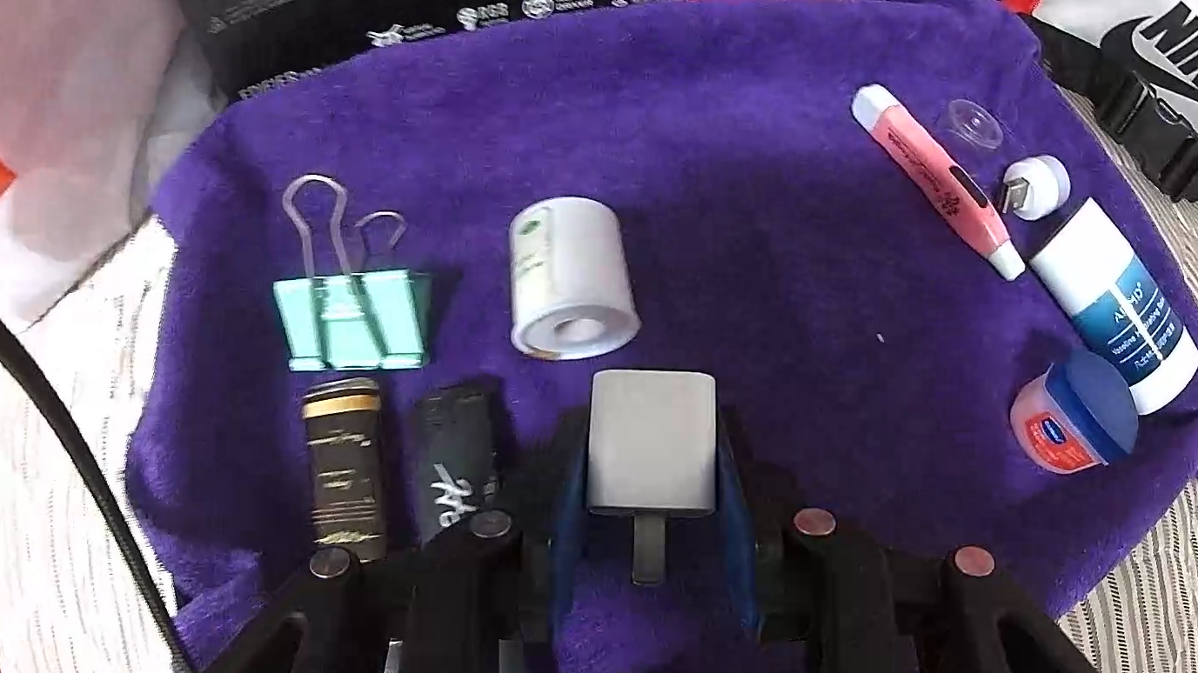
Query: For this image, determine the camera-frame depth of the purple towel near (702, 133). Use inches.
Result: 7
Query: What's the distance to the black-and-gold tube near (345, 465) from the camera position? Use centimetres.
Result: 11
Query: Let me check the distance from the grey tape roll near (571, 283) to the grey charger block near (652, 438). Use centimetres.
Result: 4
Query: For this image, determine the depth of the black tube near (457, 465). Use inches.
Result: 4
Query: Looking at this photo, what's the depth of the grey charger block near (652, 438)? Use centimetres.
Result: 10
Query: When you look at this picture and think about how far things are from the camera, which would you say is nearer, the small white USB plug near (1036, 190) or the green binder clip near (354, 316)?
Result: green binder clip
